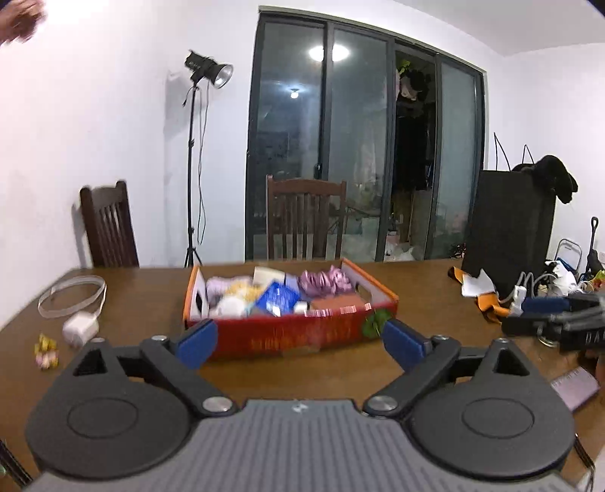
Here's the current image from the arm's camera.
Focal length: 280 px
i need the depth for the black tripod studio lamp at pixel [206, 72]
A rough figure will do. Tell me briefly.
About 1.4 meters from the camera.

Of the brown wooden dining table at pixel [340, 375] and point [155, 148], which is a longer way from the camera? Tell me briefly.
It's point [155, 148].

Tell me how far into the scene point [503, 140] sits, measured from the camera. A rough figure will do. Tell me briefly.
Roughly 2.3 meters.

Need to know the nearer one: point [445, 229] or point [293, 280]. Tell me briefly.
That's point [293, 280].

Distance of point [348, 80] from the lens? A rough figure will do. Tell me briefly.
Looks like 2.0 meters.

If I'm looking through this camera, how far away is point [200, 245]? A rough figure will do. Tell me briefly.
It's 2.0 meters away.

